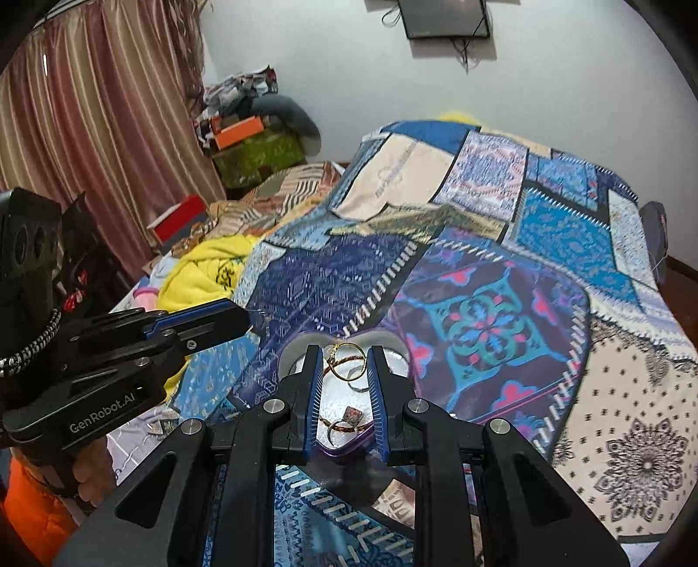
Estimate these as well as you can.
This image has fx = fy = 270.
In this image, the depth of the spot at <402, 352> is roughly 187 millimeters.
In this image, the depth of the spot at <387, 436> is roughly 69 millimeters.
In this image, the depth of the spot at <470, 430> is roughly 67 millimeters.
In this image, the depth of the spot at <124, 278> is roughly 1256 millimeters.
In this image, the depth of the spot at <215, 124> is roughly 1288 millimeters.
In this image, the depth of the spot at <499, 263> is roughly 249 millimeters.
